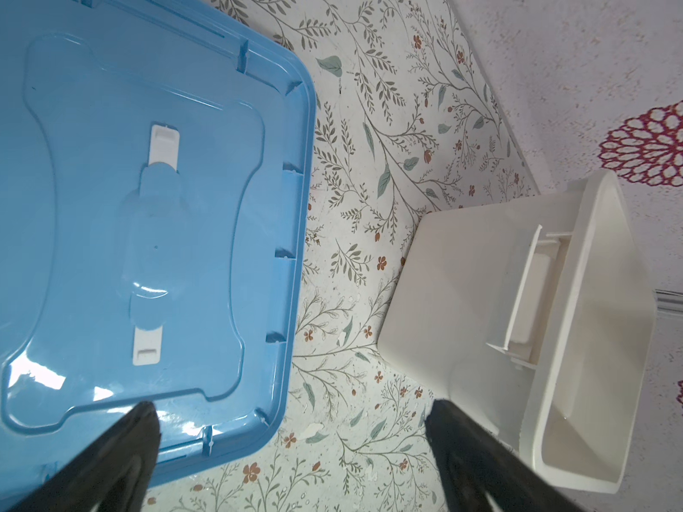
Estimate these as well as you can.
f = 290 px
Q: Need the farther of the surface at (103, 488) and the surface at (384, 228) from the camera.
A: The more distant is the surface at (384, 228).
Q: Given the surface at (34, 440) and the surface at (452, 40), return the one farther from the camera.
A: My answer is the surface at (452, 40).
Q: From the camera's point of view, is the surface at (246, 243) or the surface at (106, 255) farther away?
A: The farther one is the surface at (246, 243).
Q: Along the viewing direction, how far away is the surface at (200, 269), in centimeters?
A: I'd estimate 21.6 centimetres.
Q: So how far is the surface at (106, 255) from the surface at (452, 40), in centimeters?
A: Best guess: 47.3 centimetres.
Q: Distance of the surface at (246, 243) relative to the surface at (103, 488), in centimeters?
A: I'd say 19.3 centimetres.
